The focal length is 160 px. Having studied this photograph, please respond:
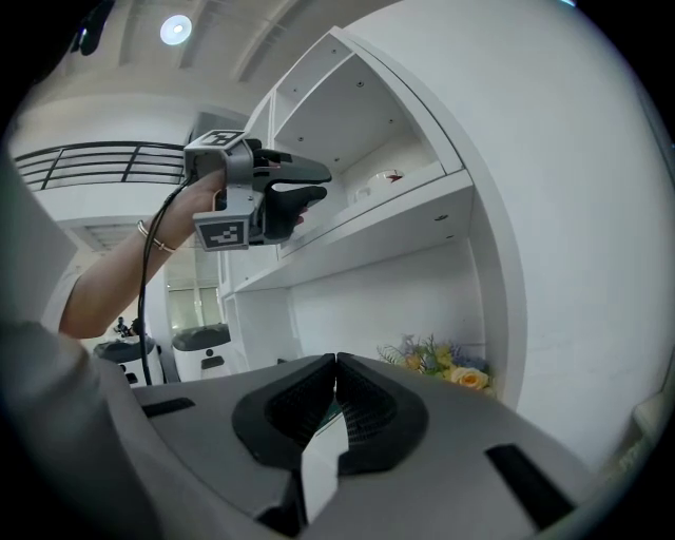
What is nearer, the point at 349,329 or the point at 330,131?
the point at 330,131

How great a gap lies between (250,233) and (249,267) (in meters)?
0.489

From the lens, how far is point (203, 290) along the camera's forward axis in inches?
159.13

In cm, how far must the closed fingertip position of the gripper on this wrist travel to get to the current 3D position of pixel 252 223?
15.0

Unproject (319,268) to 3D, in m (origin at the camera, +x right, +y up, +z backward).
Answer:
(-0.045, 0.006, -0.358)

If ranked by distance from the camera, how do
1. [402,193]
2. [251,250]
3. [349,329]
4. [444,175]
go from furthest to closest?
[251,250] > [349,329] > [402,193] > [444,175]

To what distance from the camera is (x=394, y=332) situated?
377mm

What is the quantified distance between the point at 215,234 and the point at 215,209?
2.7cm

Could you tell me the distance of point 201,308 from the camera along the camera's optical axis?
3919mm

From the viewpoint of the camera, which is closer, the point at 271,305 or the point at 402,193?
the point at 402,193

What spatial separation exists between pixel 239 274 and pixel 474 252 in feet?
2.340

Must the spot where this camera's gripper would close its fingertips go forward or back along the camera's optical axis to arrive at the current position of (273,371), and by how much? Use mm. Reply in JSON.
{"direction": "back", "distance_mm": 30}

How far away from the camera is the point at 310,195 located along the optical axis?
8.80 inches

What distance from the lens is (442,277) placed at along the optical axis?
303 mm

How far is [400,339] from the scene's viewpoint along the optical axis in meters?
0.368

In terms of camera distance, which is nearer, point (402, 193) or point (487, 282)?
point (402, 193)

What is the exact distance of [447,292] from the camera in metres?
0.295

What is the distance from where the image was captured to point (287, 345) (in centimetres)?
63.7

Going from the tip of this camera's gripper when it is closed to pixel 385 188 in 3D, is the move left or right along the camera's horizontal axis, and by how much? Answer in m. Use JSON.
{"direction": "right", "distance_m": 0.051}

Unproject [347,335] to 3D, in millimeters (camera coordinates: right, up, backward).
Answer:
(27, -205, -483)

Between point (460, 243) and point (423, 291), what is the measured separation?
13.0 cm

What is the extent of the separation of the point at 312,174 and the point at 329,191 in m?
0.233

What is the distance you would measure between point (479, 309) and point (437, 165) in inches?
11.65

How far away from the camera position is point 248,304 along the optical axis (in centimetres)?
55.9

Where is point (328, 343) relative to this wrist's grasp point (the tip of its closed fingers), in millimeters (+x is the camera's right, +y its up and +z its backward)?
(-31, -208, -440)

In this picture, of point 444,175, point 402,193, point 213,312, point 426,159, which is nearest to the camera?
point 444,175

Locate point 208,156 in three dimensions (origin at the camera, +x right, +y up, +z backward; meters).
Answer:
(-0.154, 0.135, -0.132)
